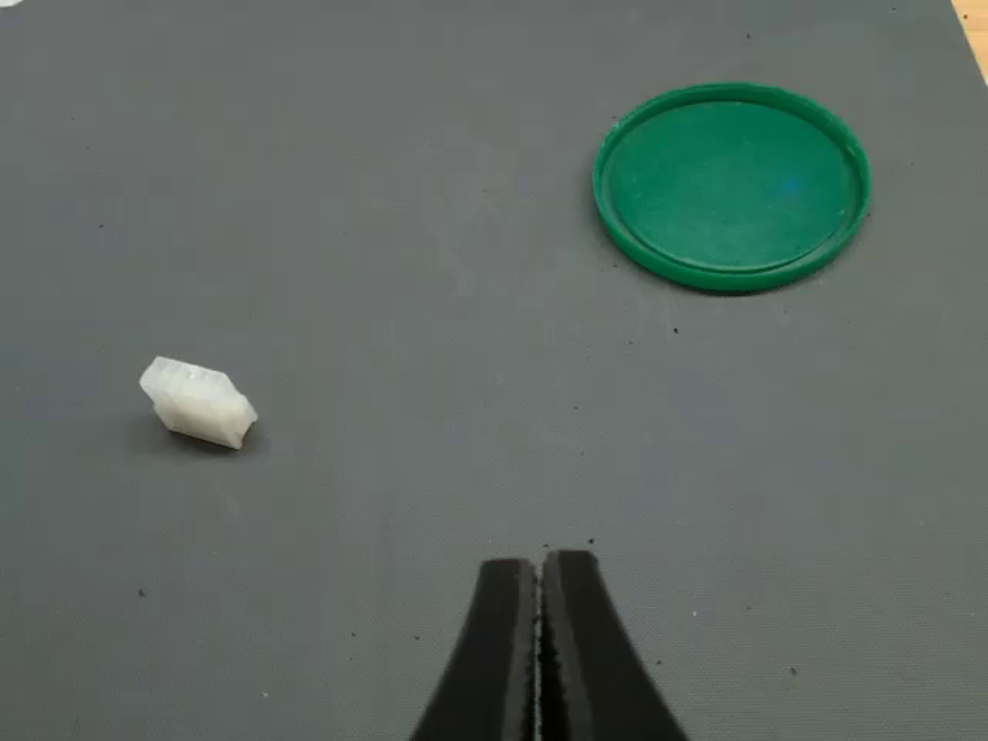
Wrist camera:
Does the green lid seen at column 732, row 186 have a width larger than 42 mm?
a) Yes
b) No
a

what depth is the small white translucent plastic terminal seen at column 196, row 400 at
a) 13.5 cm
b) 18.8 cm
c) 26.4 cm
c

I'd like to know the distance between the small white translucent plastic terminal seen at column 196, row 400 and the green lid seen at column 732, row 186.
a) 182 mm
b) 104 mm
a

